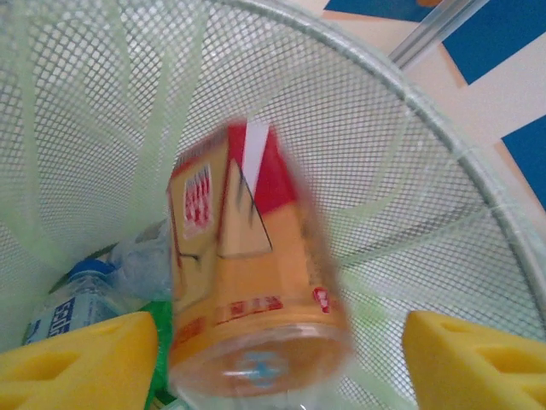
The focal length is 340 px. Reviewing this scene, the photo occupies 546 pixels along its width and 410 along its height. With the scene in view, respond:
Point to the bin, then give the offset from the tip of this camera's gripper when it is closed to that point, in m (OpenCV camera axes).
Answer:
[409, 171], offset (0.076, -0.054, 0.097)

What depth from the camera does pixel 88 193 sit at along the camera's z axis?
18.6 cm

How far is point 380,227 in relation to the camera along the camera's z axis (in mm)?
215

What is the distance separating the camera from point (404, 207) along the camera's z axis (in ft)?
0.657

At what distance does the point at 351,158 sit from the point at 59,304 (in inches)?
8.94

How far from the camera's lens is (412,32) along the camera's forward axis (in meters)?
0.624

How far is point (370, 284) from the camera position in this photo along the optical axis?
0.778ft

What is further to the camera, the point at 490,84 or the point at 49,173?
the point at 490,84

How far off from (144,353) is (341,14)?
52.9cm

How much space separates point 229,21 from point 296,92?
0.170ft

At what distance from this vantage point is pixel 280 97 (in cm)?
17.9

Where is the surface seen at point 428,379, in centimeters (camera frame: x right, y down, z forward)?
(3.7, 4.2, 7.9)

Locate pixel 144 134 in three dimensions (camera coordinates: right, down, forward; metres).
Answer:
(-0.068, -0.037, 0.176)

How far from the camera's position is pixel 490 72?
57.2cm

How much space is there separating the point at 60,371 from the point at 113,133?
118mm

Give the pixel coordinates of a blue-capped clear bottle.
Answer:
(72, 299)

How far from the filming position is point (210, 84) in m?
0.163

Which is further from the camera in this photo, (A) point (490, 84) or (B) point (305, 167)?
(A) point (490, 84)

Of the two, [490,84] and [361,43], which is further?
[490,84]
